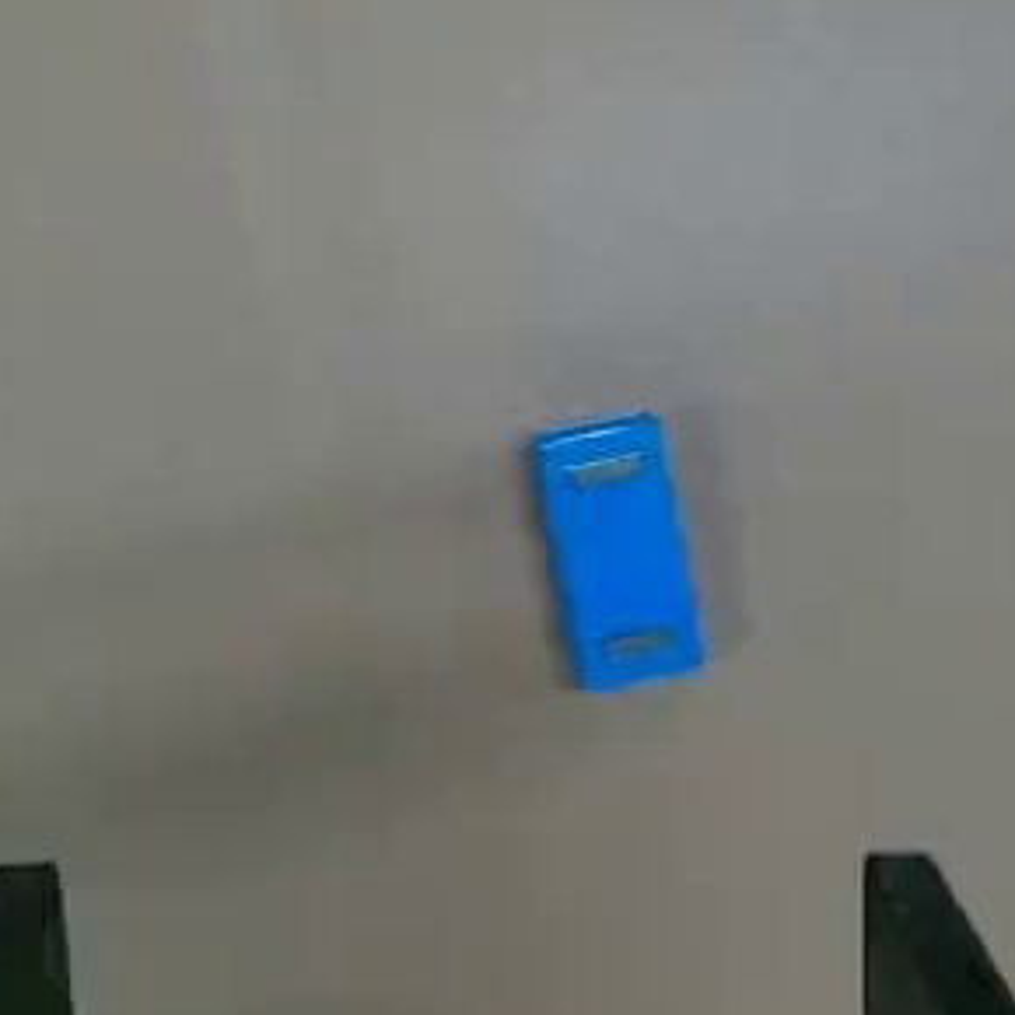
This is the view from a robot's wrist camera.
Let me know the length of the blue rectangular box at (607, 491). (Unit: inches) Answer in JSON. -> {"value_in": 4.2}
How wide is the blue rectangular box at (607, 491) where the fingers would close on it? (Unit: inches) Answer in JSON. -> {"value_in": 2.1}
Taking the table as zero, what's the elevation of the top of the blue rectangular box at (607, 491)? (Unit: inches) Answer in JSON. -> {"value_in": 1.2}
